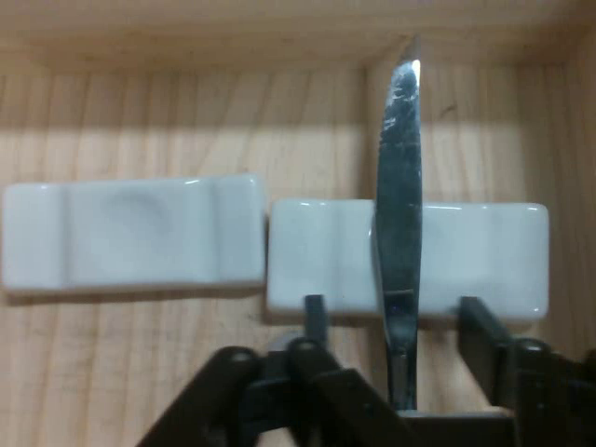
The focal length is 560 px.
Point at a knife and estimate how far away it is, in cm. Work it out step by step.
Position in the image: (398, 185)
Opposite edges: (375, 227), (421, 227)
Size in pixels = 421 - 375 = 46 px
Real size ≈ 1.7 cm
Depth = focal length · real size / size in pixels = 560 · 1.7 / 46 = 20.7 cm
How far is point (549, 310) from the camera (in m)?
0.230
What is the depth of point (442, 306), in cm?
21.5
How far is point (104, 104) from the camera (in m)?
0.266
